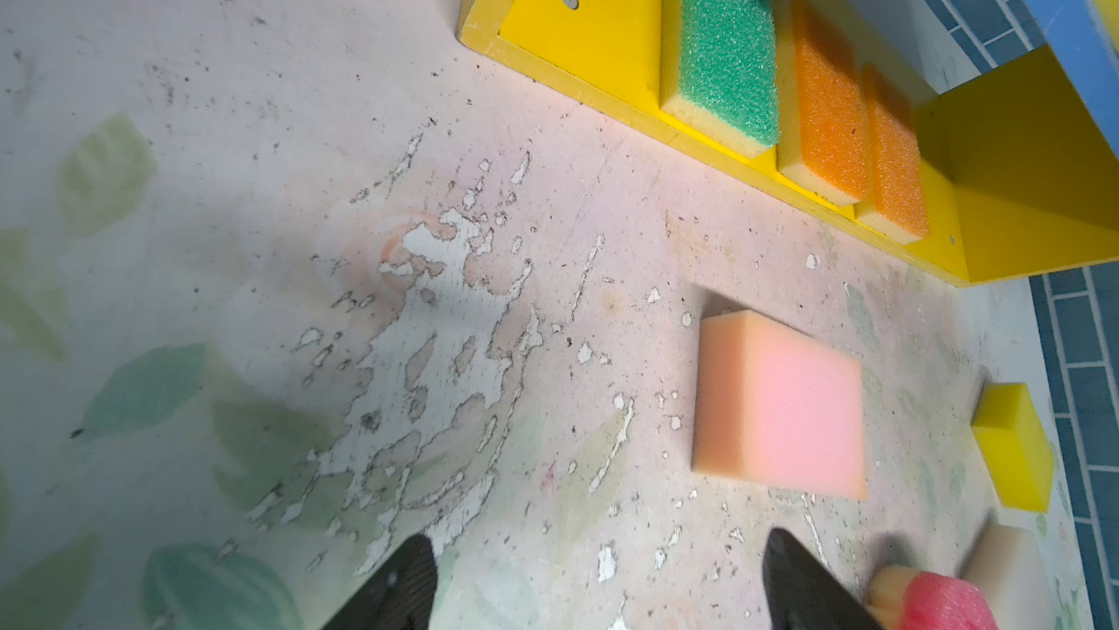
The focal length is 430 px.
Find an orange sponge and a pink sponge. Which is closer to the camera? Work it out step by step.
Orange sponge: pixel (892, 208), depth ~ 30.5 cm
Pink sponge: pixel (931, 609), depth ~ 24.4 cm
Compare the depths: 24.4 < 30.5
Closer: pink sponge
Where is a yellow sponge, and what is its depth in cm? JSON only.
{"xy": [1009, 434], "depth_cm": 38.2}
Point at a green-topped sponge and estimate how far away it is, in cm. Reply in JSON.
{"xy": [716, 92], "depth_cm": 21.2}
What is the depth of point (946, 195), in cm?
42.9
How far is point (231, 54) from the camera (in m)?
0.134
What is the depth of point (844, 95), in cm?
28.8
